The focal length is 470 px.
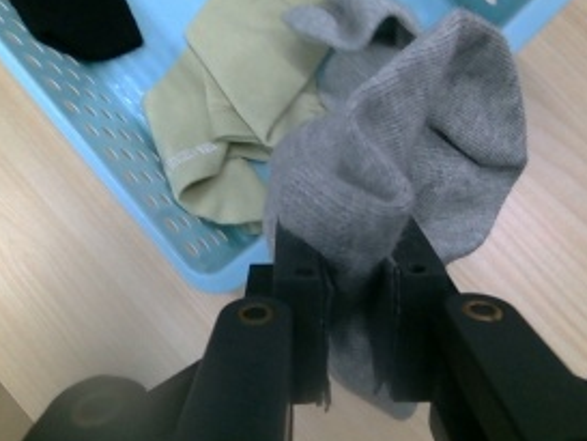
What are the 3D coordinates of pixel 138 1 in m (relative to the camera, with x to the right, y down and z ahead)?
(-0.094, -0.134, 0.282)

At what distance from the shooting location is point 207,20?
0.892 feet

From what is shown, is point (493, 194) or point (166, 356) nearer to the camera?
point (493, 194)

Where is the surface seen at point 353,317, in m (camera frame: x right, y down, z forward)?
(0.013, 0.021, 0.100)

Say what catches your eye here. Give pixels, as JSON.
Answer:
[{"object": "sock", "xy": [403, 168]}]

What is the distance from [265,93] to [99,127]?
89mm

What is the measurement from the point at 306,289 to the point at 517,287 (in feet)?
0.762

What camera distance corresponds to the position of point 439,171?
0.129 m

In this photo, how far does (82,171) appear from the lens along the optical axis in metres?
0.297

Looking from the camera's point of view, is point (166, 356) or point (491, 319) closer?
point (491, 319)

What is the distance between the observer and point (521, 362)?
6.0 centimetres

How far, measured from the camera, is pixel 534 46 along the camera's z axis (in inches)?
10.24

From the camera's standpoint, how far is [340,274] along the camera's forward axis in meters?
0.094

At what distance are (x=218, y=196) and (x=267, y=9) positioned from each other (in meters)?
0.113

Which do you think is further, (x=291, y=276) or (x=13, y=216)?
(x=13, y=216)

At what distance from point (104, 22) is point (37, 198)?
12.0 centimetres

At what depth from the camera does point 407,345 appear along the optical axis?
0.081 m

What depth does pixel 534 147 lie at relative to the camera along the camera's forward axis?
0.867ft
